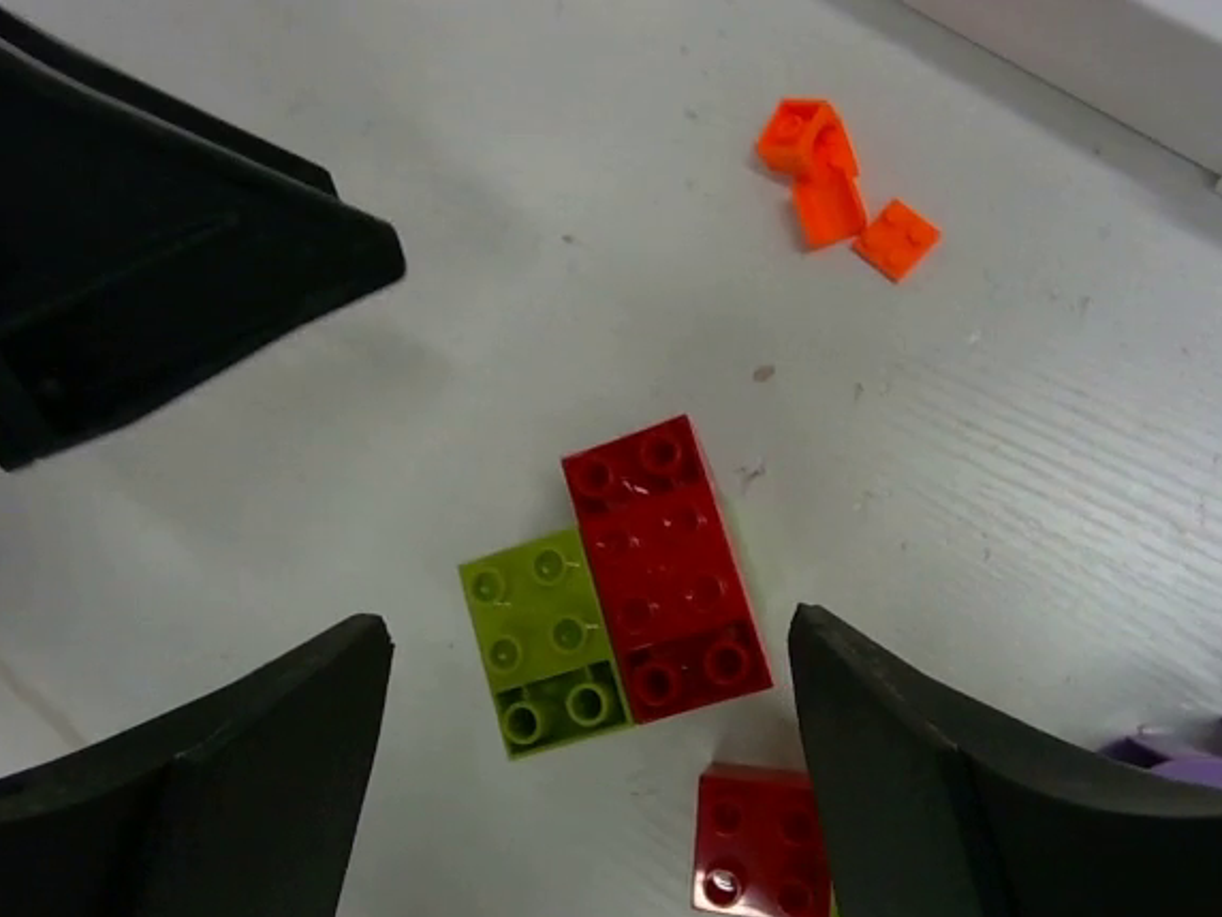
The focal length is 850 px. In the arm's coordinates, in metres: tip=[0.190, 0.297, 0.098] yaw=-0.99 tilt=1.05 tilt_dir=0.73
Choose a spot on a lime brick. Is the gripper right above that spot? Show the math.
Lime brick: pixel (545, 644)
Spot straight below the gripper: (639, 633)
Gap right in the image ≈ -0.022 m
Gap up in the image ≈ -0.002 m
Image right, in the arm's axes = (cos(yaw), sin(yaw)) = (cos(-0.99), sin(-0.99)) = (0.549, -0.836)
Image up, in the arm's axes = (-sin(yaw), cos(yaw)) = (0.836, 0.549)
Move = gap right × image right + gap up × image up = -0.022 × (0.549, -0.836) + (-0.002) × (0.836, 0.549) = (-0.014, 0.017) m
New position = tip + move = (0.190, 0.297) + (-0.014, 0.017) = (0.176, 0.314) m
Length of the move = √((-0.014)² + 0.017²) = 0.022 m
Lined up (within 0.02 m)? 0.022 ≥ 0.02, so no
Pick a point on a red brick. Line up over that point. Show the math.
Red brick: pixel (667, 561)
Spot straight below the gripper: (639, 633)
Gap right in the image ≈ 0.007 m
Gap up in the image ≈ 0.014 m
Image right, in the arm's axes = (cos(yaw), sin(yaw)) = (cos(-0.99), sin(-0.99)) = (0.549, -0.836)
Image up, in the arm's axes = (-sin(yaw), cos(yaw)) = (0.836, 0.549)
Move = gap right × image right + gap up × image up = 0.007 × (0.549, -0.836) + 0.014 × (0.836, 0.549) = (0.016, 0.002) m
New position = tip + move = (0.190, 0.297) + (0.016, 0.002) = (0.206, 0.299) m
Length of the move = √(0.016² + 0.002²) = 0.016 m
Lined up to begin with (within 0.02 m)? 0.016 < 0.02, so yes
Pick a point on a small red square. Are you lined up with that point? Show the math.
Small red square: pixel (768, 849)
Spot straight below the gripper: (639, 633)
Gap right in the image ≈ 0.024 m
Gap up in the image ≈ -0.049 m
Image right, in the arm's axes = (cos(yaw), sin(yaw)) = (cos(-0.99), sin(-0.99)) = (0.549, -0.836)
Image up, in the arm's axes = (-sin(yaw), cos(yaw)) = (0.836, 0.549)
Move = gap right × image right + gap up × image up = 0.024 × (0.549, -0.836) + (-0.049) × (0.836, 0.549) = (-0.028, -0.047) m
New position = tip + move = (0.190, 0.297) + (-0.028, -0.047) = (0.162, 0.250) m
Length of the move = √((-0.028)² + (-0.047)²) = 0.055 m
Lined up (within 0.02 m)? 0.055 ≥ 0.02, so no
